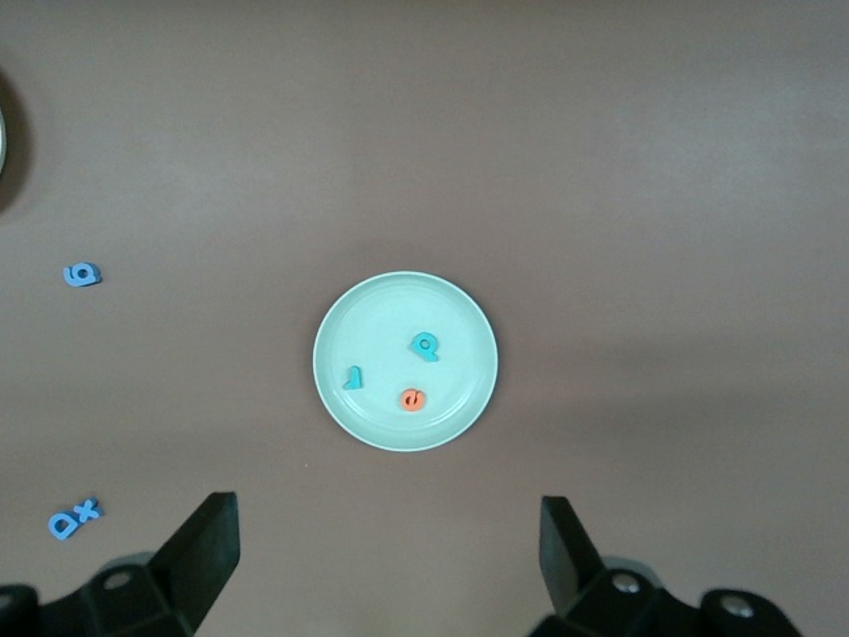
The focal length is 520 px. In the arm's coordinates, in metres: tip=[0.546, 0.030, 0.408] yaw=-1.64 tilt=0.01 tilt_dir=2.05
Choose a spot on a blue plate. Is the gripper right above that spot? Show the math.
Blue plate: at (405, 352)
Spot straight below the gripper: (418, 329)
Offset right in the picture ≈ -0.015 m
Offset up in the picture ≈ -0.025 m
Picture right, in the arm's axes = (cos(yaw), sin(yaw)) = (cos(-1.64), sin(-1.64)) = (-0.069, -0.998)
Picture up, in the arm's axes = (-sin(yaw), cos(yaw)) = (0.998, -0.069)
Move = offset right × picture right + offset up × picture up = -0.015 × (-0.069, -0.998) + (-0.025) × (0.998, -0.069) = (-0.024, 0.017) m
Goal = tip + move = (0.546, 0.030) + (-0.024, 0.017) = (0.522, 0.047) m
Distance to move = √((-0.024)² + 0.017²) = 0.029 m
Lined up (within 0.02 m)? 0.029 ≥ 0.02, so no
